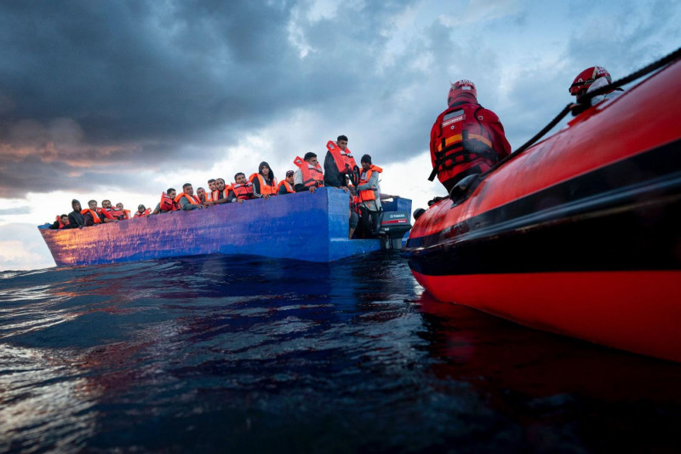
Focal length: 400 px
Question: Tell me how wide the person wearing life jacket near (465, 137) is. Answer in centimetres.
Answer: 61.5 centimetres

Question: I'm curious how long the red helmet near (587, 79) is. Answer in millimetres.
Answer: 299 millimetres

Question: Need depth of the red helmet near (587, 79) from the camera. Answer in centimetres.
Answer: 275.2 centimetres

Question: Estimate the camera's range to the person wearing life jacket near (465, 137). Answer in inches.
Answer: 118.4 inches

